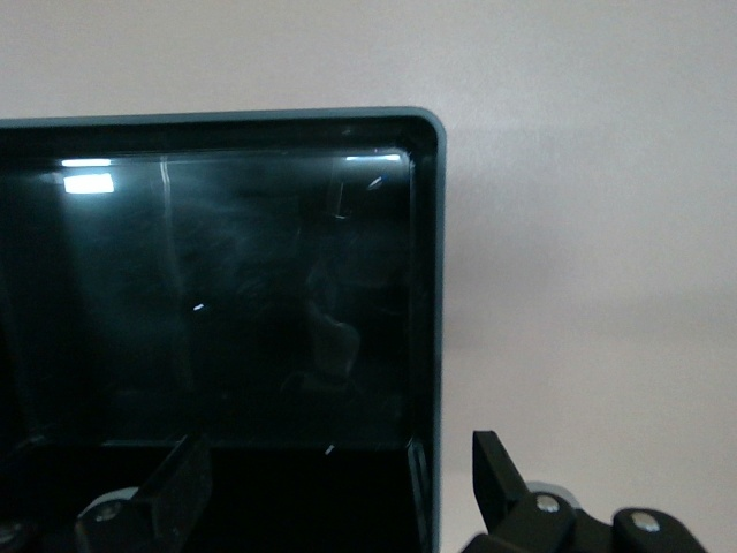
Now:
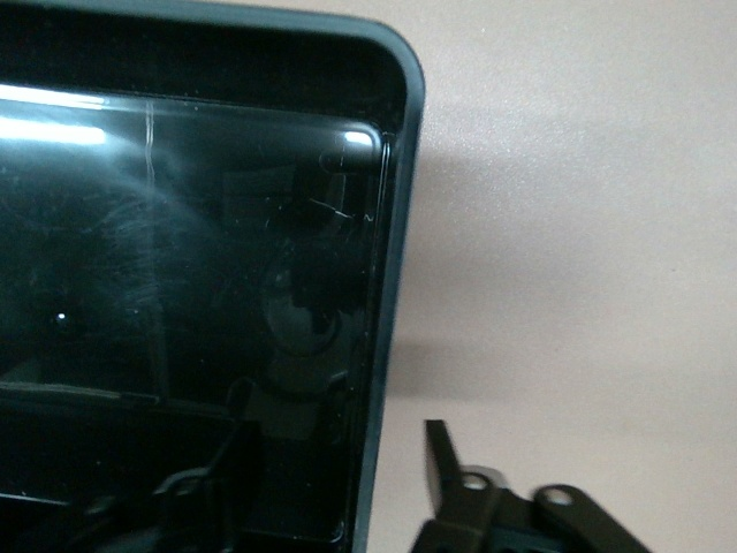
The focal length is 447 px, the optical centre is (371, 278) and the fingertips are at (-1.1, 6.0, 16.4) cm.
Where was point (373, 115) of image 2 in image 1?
[399, 141]
